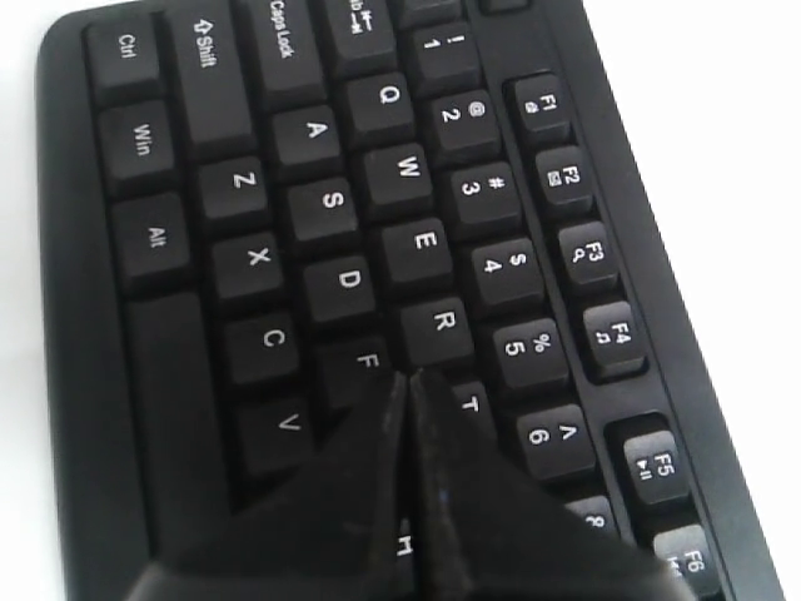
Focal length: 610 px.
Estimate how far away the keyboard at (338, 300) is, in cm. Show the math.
Real span ~ 14.4 cm
Edges: (44, 300), (680, 300)
Span in the image = 680 - 44 = 636 px
Depth = focal length * real span / span in the image = 610 * 14.4 / 636 = 13.8 cm
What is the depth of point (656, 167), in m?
0.169
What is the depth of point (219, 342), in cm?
13.5
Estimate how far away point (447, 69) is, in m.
0.149
